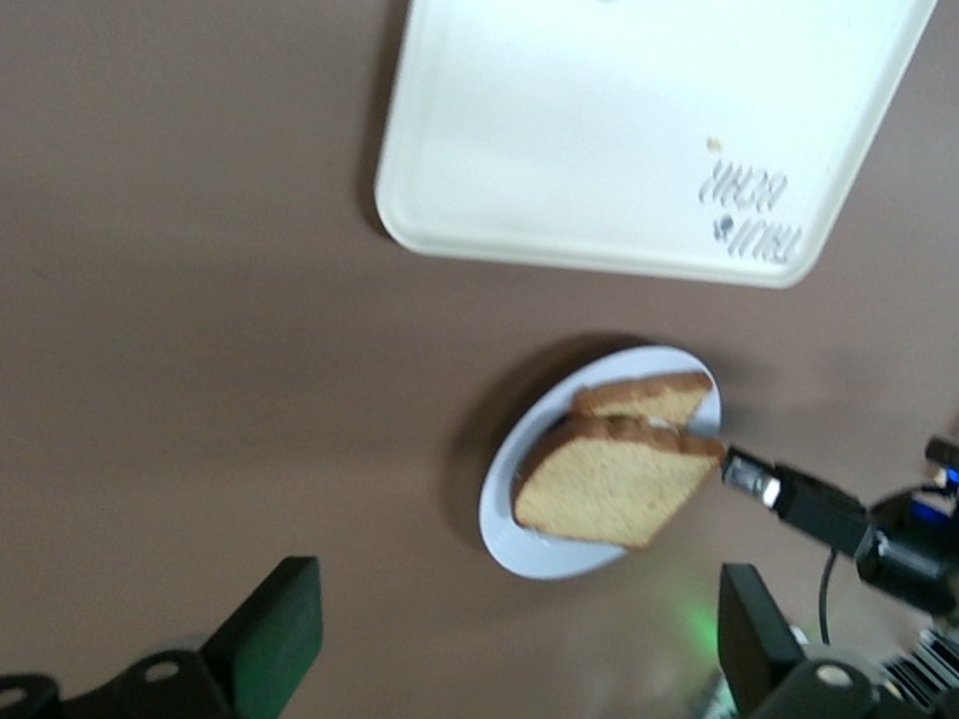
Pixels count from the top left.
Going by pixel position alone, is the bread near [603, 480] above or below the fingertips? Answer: The bread near [603, 480] appears above the fingertips in the image.
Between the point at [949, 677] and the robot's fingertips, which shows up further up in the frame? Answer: The robot's fingertips are further up in the frame.
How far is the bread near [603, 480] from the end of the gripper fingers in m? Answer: Close to 0.320 m.
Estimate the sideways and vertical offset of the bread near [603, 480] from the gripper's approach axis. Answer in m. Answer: The sideways and vertical offset from the gripper's axis to the bread near [603, 480] is 0.037 m to the right and 0.062 m down.
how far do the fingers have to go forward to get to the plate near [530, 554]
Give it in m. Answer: Roughly 0.365 m.
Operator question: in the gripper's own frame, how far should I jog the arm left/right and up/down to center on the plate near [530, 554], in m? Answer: Shift 0.018 m to the left and 0.138 m down.
